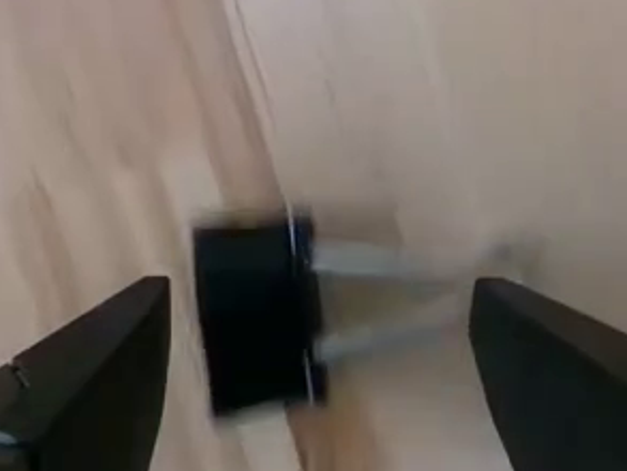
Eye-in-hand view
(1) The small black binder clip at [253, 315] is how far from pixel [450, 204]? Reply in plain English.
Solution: The distance is about 41 mm.
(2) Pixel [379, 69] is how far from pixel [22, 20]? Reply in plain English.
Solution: The distance is about 69 mm.
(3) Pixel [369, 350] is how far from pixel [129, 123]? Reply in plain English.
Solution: The distance is about 61 mm.
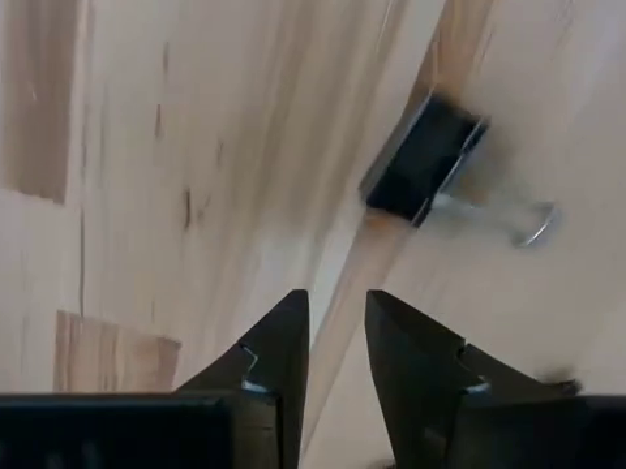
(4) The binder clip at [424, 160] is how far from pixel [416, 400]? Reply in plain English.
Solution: The distance is about 75 mm.
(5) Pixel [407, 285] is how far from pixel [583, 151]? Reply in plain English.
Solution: The distance is about 65 mm.
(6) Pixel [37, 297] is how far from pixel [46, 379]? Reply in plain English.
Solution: The distance is about 38 mm.
